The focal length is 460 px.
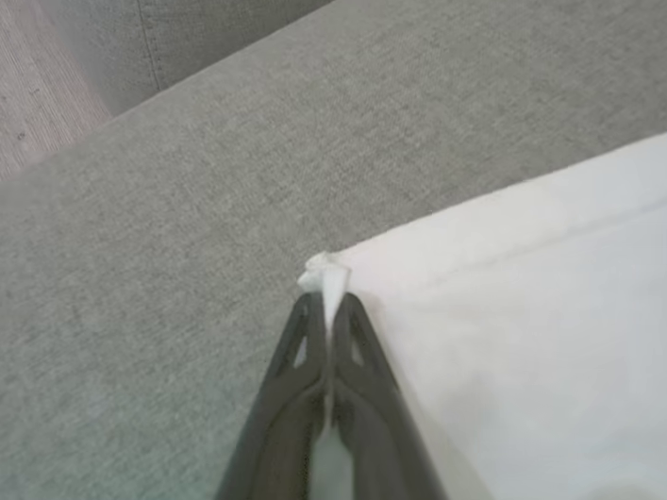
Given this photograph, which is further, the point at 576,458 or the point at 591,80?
the point at 591,80

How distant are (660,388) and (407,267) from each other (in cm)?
5.6

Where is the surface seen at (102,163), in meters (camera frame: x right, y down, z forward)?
(-0.073, -0.027, 0.145)

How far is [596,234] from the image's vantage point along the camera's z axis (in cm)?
10.5

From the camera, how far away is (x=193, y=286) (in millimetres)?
115

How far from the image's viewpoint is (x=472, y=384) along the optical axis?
93 millimetres

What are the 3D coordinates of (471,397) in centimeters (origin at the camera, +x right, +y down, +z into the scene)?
(2.8, 3.0, 9.2)

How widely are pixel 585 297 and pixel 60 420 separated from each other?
12.1 centimetres

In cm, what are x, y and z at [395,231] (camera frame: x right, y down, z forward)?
(1.5, -0.4, 11.4)

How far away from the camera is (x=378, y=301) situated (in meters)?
0.103

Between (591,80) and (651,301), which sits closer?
(651,301)

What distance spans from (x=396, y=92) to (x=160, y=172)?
0.242 feet

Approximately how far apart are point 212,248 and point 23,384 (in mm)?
56

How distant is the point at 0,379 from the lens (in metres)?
0.109

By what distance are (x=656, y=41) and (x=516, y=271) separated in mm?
92

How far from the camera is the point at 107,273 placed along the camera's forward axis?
0.392ft

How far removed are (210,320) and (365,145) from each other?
0.063 metres

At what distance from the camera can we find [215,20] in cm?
25.7

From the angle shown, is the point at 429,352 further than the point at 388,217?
No

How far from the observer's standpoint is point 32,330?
114 mm

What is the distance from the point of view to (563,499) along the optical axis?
83mm
